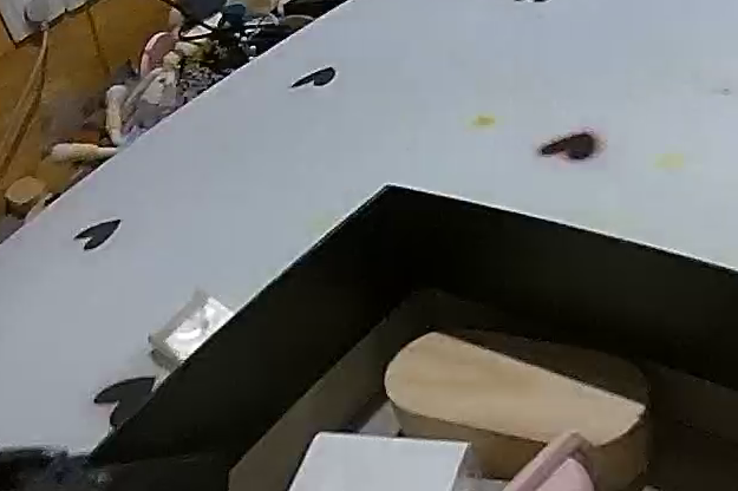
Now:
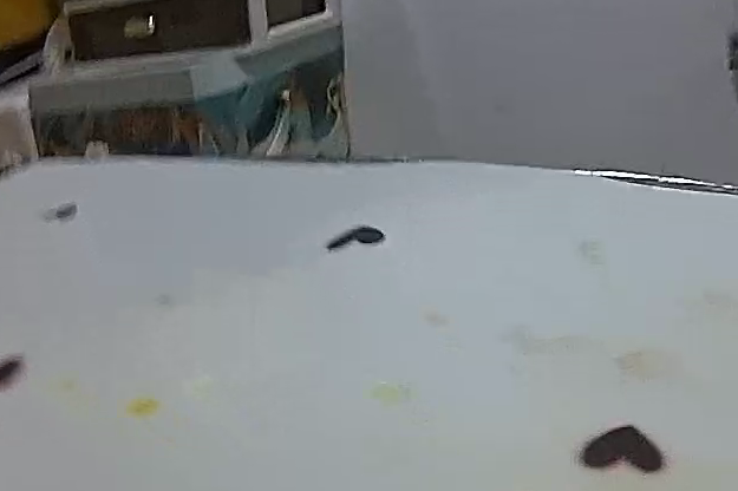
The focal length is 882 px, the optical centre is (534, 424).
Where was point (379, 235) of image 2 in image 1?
out of view
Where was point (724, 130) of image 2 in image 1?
out of view
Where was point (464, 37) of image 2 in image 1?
out of view
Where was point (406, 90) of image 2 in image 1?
out of view
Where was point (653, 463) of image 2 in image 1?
out of view
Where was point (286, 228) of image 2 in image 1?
out of view
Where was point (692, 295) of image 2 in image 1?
out of view
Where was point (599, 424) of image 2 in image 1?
out of view
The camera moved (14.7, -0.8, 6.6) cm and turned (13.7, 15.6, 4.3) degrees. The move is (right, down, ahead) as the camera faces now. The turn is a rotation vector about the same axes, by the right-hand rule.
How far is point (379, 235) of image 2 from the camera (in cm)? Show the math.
Same point in image 1: out of view, so can't triangulate
Estimated depth ≈ 44.6 cm
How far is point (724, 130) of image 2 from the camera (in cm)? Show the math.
Same point in image 1: out of view, so can't triangulate
Estimated depth ≈ 102.3 cm
